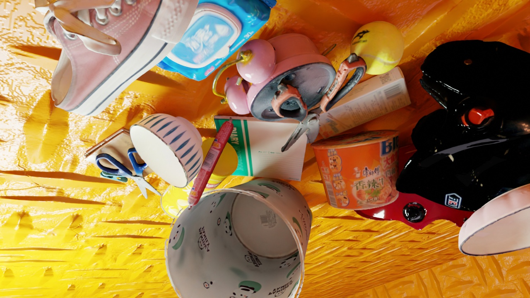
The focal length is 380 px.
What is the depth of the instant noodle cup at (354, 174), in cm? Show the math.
Edges: (313, 151), (398, 152)
Real size ≈ 14.5 cm
Size in the image = sqrt((398 - 313)^2 + (152 - 151)^2) = 85 px
Distance from the camera = focal length * real size / size in the image = 380 * 14.5 / 85 = 64.8 cm
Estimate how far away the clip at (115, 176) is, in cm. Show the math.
Edges: (100, 173), (127, 180)
Real size ≈ 5.1 cm
Size in the image = sqrt((127 - 100)^2 + (180 - 173)^2) = 28 px
Distance from the camera = focal length * real size / size in the image = 380 * 5.1 / 28 = 69.2 cm
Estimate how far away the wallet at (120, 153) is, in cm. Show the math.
Edges: (116, 130), (144, 177)
Real size ≈ 9.0 cm
Size in the image = sqrt((144 - 116)^2 + (177 - 130)^2) = 55 px
Distance from the camera = focal length * real size / size in the image = 380 * 9.0 / 55 = 62.2 cm
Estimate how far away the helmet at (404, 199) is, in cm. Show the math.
Edges: (399, 161), (473, 212)
Real size ≈ 18.2 cm
Size in the image = sqrt((473 - 399)^2 + (212 - 161)^2) = 90 px
Distance from the camera = focal length * real size / size in the image = 380 * 18.2 / 90 = 76.8 cm
